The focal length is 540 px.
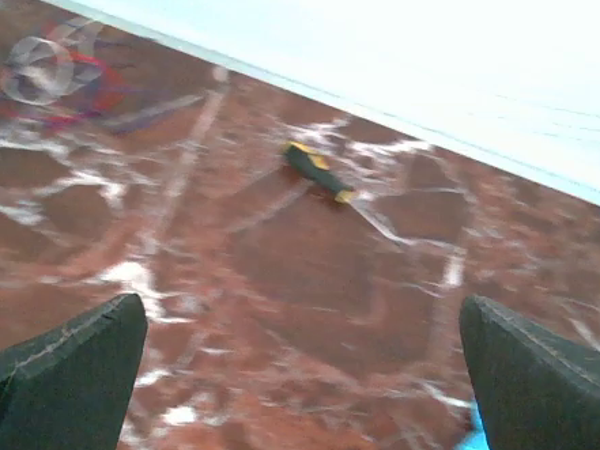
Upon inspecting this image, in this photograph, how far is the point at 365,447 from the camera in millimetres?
387

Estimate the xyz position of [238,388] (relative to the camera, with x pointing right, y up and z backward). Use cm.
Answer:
(-4.7, -12.6, -40.7)

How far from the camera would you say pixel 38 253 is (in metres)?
0.465

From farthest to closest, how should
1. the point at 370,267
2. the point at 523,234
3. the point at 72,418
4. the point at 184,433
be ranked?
the point at 523,234 > the point at 370,267 > the point at 184,433 > the point at 72,418

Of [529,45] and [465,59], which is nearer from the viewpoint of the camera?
[529,45]

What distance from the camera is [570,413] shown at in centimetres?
8.5

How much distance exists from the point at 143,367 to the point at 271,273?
5.19 inches

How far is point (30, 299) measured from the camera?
1.438 feet

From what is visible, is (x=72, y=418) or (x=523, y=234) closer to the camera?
(x=72, y=418)

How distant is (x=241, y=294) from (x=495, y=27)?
339 millimetres

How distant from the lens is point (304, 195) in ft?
1.730

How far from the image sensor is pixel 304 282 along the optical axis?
468 millimetres

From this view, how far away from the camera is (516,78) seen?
527mm

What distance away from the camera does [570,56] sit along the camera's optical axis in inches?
19.26

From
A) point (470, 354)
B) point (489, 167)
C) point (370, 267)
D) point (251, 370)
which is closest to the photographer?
point (470, 354)

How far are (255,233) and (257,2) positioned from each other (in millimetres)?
267

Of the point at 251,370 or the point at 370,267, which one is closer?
the point at 251,370

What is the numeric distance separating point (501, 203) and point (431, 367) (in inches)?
7.99

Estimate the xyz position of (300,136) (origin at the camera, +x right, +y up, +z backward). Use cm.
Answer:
(0.0, 9.4, -57.5)

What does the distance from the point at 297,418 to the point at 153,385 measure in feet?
0.369

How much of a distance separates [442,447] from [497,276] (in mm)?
170

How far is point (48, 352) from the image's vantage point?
0.319 ft

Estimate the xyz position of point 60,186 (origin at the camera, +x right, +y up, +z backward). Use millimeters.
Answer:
(-228, 36, -511)
